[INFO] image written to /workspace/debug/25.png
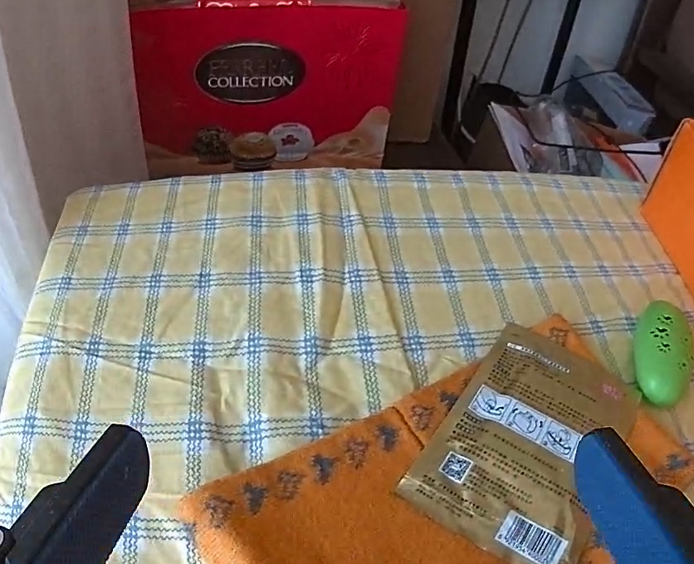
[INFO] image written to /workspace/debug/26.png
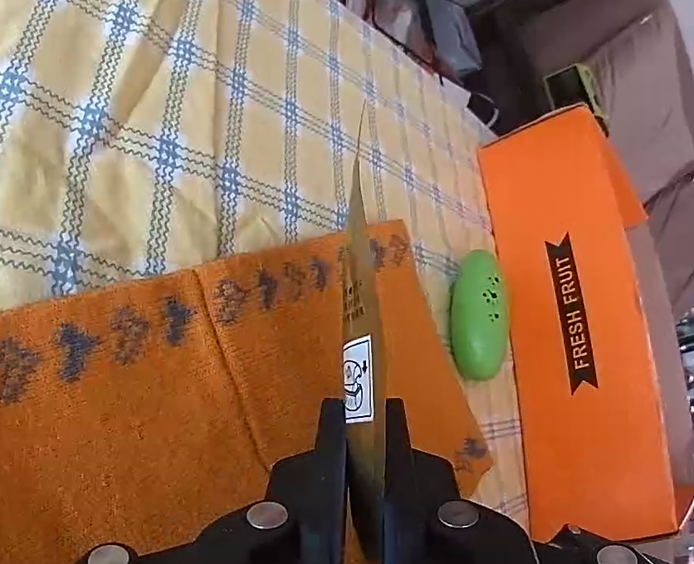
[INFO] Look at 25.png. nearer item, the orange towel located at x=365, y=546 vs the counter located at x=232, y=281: The orange towel.
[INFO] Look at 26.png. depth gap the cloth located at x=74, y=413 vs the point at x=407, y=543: 0.026 meters.
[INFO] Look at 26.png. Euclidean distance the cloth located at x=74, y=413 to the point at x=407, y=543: 0.077 meters.
